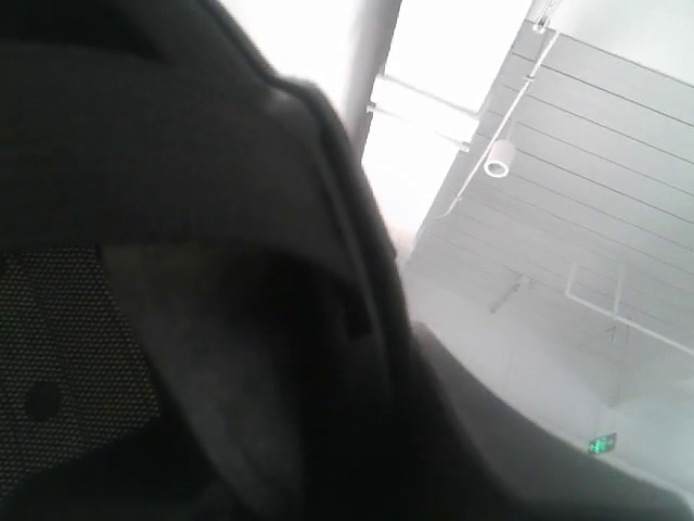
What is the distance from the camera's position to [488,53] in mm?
2235

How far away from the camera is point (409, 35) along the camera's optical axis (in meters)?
2.293

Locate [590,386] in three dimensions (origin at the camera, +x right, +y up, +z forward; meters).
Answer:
(2.016, -1.240, 4.433)

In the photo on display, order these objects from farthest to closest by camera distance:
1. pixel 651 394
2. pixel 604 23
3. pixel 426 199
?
1. pixel 651 394
2. pixel 426 199
3. pixel 604 23

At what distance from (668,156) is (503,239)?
49.36 inches

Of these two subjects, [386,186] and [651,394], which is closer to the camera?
[386,186]

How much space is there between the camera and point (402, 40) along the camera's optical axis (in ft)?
7.634

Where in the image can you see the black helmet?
(218, 163)

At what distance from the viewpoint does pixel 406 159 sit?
9.343 ft

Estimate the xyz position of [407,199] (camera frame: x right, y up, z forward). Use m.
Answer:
(0.356, 0.214, 3.071)

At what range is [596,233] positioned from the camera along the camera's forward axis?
3663mm

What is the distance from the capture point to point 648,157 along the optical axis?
3095mm

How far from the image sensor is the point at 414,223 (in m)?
3.198

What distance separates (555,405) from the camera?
172.10 inches

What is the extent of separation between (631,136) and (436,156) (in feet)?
3.847

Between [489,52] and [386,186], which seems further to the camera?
[386,186]

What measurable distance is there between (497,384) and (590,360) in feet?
2.706

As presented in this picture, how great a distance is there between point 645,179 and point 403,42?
1.840 m
